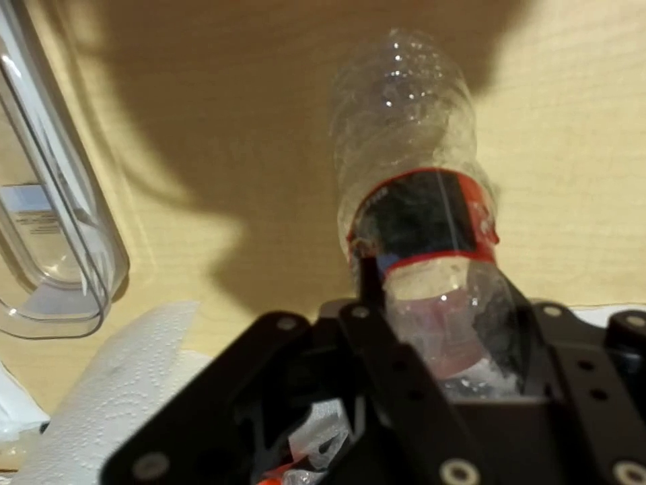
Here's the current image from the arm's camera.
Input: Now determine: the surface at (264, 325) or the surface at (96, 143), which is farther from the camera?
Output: the surface at (96, 143)
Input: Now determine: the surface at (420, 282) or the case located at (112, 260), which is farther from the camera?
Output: the case located at (112, 260)
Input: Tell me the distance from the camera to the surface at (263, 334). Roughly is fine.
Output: 0.12 m
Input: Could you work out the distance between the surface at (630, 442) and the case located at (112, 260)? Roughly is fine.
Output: 0.32 m
